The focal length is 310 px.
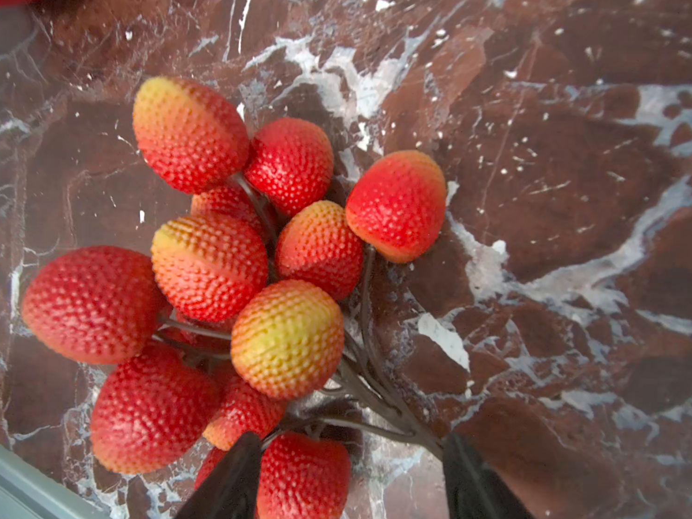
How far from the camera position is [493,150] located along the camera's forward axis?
5.13 inches

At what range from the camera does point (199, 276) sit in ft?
0.327

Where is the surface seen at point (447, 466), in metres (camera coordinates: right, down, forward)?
(0.029, 0.055, 0.088)

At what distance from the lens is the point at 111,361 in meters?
0.101

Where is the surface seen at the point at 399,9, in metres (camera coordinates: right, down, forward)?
(0.025, -0.108, 0.147)

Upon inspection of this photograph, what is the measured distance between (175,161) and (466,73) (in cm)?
12.1

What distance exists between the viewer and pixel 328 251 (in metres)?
0.117

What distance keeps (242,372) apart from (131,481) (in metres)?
0.173

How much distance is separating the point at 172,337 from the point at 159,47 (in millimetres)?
176

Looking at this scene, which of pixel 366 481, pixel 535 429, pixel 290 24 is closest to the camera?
pixel 535 429

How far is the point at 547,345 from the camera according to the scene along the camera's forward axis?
12.0 centimetres

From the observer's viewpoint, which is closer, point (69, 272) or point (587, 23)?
point (69, 272)

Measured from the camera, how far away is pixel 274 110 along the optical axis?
0.553 ft

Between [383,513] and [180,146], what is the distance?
16.1 cm

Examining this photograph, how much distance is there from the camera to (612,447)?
112 millimetres

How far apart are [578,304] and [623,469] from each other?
0.184ft

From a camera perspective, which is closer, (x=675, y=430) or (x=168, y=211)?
(x=675, y=430)

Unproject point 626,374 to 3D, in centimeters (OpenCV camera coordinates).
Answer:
(10.1, 3.9, 11.1)

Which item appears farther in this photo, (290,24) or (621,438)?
(290,24)

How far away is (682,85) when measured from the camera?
11.0 cm

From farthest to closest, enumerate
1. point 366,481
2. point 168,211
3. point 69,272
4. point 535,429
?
point 168,211 > point 366,481 > point 535,429 > point 69,272

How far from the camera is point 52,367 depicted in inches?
8.81

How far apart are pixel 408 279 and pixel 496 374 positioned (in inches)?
1.98
